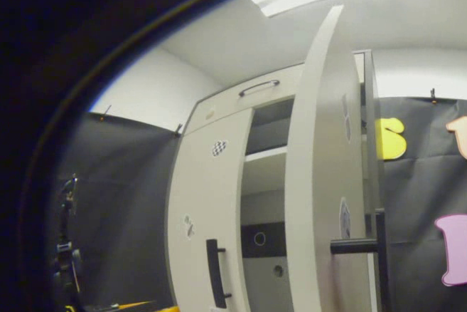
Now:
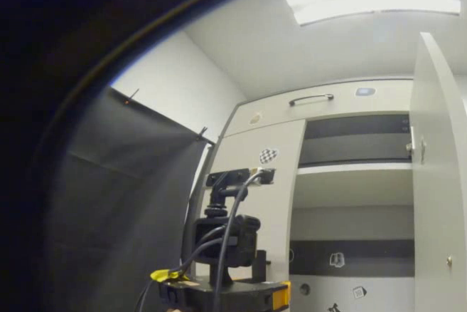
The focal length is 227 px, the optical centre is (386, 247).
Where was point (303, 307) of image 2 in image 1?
[278, 289]
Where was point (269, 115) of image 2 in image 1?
[222, 109]
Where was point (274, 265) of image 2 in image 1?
[228, 252]
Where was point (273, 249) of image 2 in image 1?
[226, 236]
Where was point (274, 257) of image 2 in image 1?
[227, 244]
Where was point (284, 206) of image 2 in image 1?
[233, 195]
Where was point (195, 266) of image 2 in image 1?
[169, 260]
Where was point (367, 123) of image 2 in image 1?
hidden
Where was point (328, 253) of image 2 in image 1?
hidden
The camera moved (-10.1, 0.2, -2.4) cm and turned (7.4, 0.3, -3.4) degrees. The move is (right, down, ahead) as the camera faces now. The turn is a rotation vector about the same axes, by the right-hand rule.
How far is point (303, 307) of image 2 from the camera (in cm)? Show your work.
Same point in image 1: (278, 289)
Lens distortion: too large to triangulate
Depth by eye ~ 67.0 cm
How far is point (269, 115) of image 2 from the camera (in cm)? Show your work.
Same point in image 1: (222, 109)
Lens distortion: too large to triangulate
Depth by eye ~ 43.0 cm
